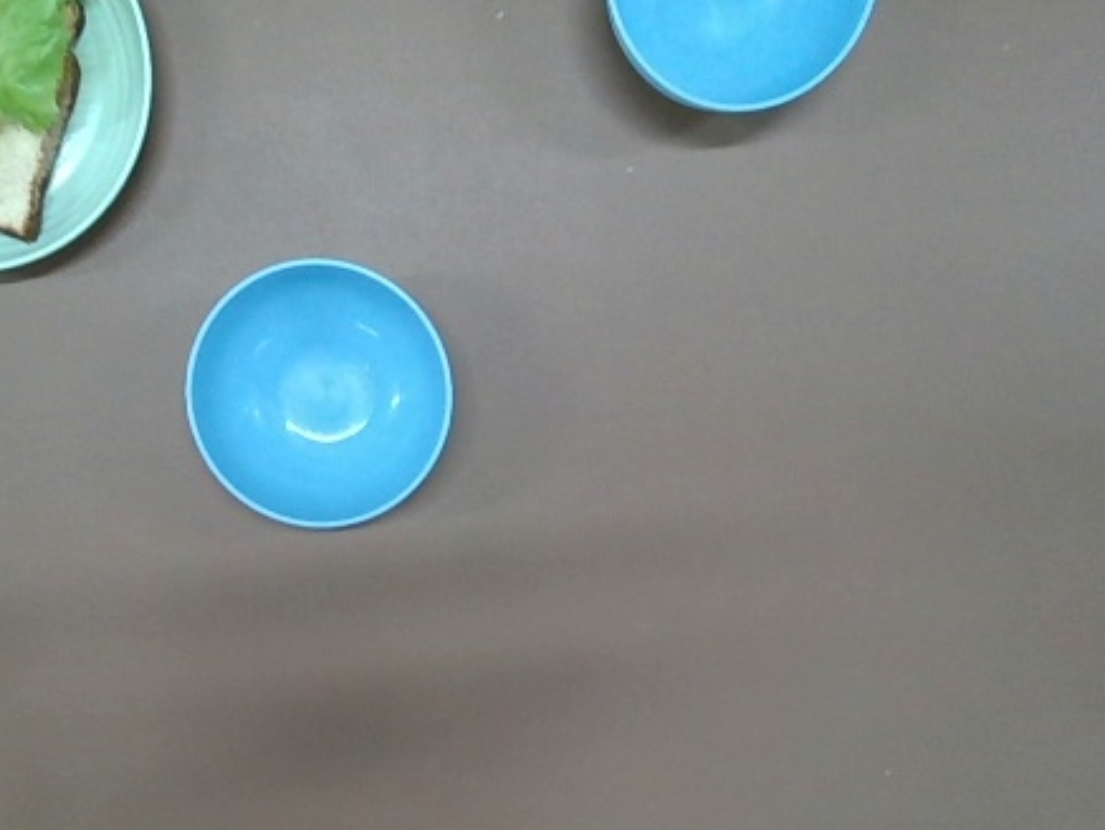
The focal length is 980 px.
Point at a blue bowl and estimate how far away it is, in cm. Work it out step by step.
Position in the image: (322, 383)
Edges: (319, 261), (319, 527)
Apparent span = 527 − 261 = 266 px
Real span ≈ 13.6 cm
Depth = focal length × real span ÷ apparent span = 980 × 13.6 ÷ 266 = 50.1 cm
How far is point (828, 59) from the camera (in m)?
0.487
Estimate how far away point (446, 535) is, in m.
0.565
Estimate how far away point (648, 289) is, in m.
0.542
